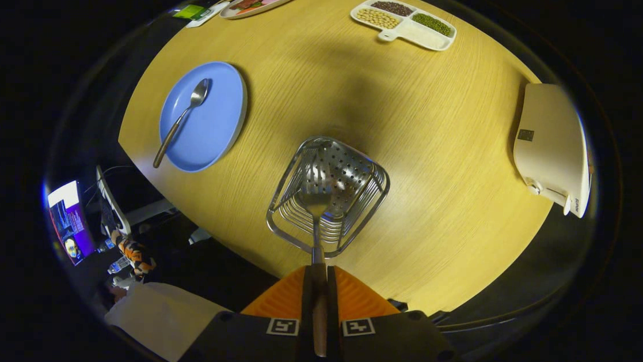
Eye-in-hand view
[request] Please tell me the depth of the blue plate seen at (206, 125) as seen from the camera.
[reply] The blue plate seen at (206, 125) sits about 25.7cm away.
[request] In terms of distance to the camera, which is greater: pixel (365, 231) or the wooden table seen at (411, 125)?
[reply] Pixel (365, 231) is deeper.
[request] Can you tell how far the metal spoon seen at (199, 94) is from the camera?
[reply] It's about 23.6cm away.
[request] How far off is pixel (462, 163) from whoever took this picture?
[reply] Depth: 20.6cm.
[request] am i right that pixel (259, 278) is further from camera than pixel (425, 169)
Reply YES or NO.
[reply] YES
